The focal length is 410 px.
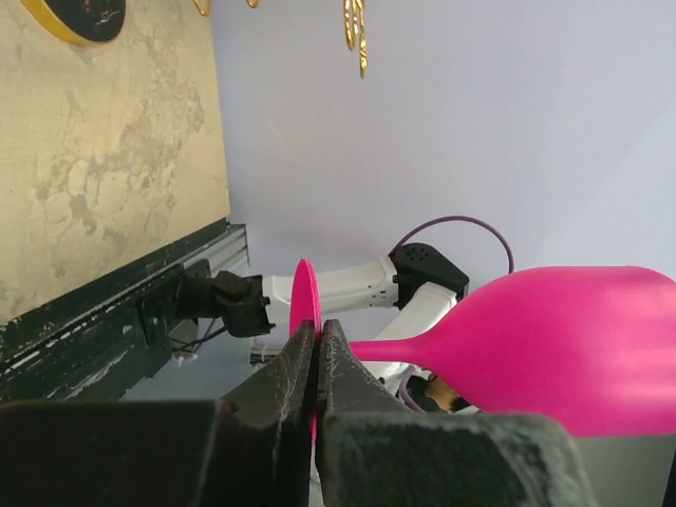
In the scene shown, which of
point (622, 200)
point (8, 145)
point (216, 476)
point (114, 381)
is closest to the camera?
point (216, 476)

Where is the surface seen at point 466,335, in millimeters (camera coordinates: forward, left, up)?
(180, -54, -34)

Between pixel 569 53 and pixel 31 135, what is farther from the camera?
pixel 569 53

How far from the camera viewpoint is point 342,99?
2.603 ft

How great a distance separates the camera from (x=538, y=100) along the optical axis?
748 mm

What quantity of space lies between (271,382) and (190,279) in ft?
1.915

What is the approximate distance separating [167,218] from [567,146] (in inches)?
28.24

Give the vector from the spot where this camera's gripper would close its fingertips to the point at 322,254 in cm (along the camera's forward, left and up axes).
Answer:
(74.7, 3.7, 3.1)

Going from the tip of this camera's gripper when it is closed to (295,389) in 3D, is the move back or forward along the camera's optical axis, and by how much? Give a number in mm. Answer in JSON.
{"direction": "back", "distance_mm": 65}

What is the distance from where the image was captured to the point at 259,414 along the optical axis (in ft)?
0.222

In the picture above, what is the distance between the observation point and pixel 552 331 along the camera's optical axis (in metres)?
0.164

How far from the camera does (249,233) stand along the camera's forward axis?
902 millimetres

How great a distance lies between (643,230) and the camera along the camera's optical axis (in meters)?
0.789

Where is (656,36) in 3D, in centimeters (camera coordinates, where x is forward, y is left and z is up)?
(69.2, -53.3, 37.5)

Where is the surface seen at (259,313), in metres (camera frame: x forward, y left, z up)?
(0.582, 0.119, -0.079)

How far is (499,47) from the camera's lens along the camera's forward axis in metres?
0.733

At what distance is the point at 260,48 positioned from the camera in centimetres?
78.4

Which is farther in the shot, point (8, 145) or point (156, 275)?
point (156, 275)

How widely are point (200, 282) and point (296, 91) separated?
1.387ft

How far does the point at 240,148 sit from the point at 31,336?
55.3cm

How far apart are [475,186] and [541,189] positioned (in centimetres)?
12.5

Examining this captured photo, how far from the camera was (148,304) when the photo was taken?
0.551 m

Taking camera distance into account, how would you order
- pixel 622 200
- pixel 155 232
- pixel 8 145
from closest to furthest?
1. pixel 8 145
2. pixel 155 232
3. pixel 622 200

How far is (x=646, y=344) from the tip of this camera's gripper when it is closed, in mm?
127

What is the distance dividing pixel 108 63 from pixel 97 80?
3.1 centimetres

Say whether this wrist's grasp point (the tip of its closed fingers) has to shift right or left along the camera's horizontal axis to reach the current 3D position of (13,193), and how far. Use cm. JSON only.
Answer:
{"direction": "left", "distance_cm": 29.0}

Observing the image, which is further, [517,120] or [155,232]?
[517,120]
